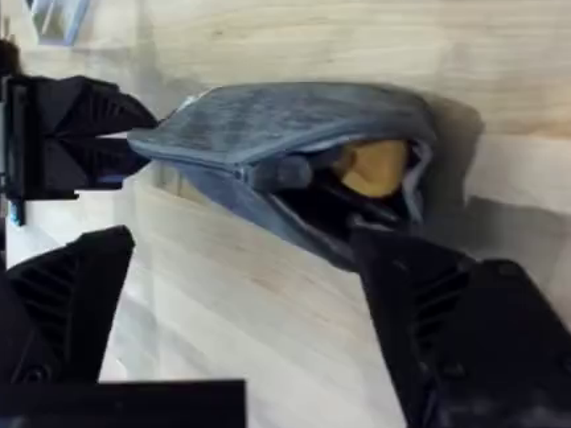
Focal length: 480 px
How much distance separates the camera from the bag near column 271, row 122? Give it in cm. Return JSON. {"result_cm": 24.9}
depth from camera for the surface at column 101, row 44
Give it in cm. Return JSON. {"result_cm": 53.2}
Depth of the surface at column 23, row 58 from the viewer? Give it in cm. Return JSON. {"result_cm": 72.6}
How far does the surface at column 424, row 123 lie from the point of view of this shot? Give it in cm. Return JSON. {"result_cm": 22.9}
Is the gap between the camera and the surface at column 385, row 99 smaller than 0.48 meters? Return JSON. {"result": true}
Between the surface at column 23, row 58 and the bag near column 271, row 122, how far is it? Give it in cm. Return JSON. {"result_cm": 65.9}
